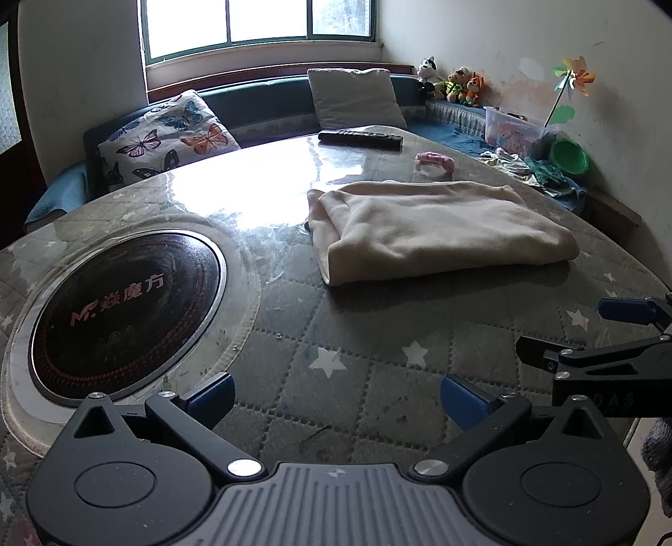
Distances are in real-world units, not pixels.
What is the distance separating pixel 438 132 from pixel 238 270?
78.54 inches

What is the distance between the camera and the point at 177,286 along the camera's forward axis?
0.889 ft

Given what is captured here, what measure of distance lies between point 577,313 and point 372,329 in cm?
20.1

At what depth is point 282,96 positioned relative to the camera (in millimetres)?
1715

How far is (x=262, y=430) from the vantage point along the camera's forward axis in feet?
0.544

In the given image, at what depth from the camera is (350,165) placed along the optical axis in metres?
0.490

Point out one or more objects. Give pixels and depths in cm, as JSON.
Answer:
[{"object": "cream garment", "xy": [435, 231], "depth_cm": 28.1}, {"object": "black remote", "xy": [359, 137], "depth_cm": 58.1}, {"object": "pink toy", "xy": [435, 161], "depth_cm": 47.5}, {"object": "round black induction hob", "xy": [125, 310], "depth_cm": 24.7}]

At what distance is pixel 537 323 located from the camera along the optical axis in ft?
0.743

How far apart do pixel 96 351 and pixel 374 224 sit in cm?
27.1

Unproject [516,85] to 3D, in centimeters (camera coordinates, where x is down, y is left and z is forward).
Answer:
(-124.2, -115.2, 155.2)

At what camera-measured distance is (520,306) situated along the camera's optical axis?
243 mm

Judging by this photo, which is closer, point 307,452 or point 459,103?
point 307,452

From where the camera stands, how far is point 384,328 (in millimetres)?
227

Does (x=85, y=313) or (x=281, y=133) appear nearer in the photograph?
(x=85, y=313)

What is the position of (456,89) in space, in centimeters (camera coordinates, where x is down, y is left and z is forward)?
(-133.6, -85.6, 189.4)

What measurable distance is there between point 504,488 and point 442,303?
0.208 m

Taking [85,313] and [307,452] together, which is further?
[85,313]

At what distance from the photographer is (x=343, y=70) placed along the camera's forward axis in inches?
68.22
